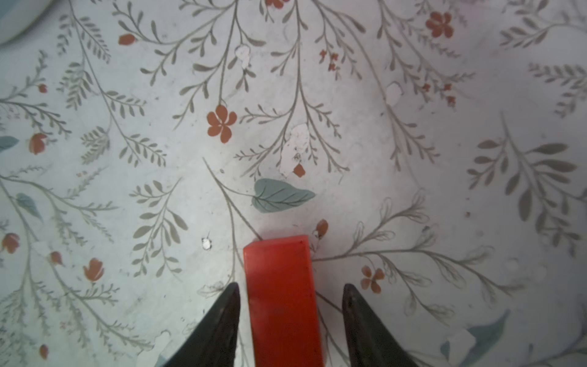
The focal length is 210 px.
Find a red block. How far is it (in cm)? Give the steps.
Pixel: (278, 263)
Endpoints: (249, 308), (315, 300)
Apparent size = sqrt((315 - 249)^2 + (308 - 300)^2) = 66 px
True size ≈ 2.9 cm
Distance = focal length * true size / apparent size = 210 * 2.9 / 66 = 9.2 cm
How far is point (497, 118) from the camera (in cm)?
10.2
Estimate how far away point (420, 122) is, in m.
0.105
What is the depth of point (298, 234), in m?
0.106
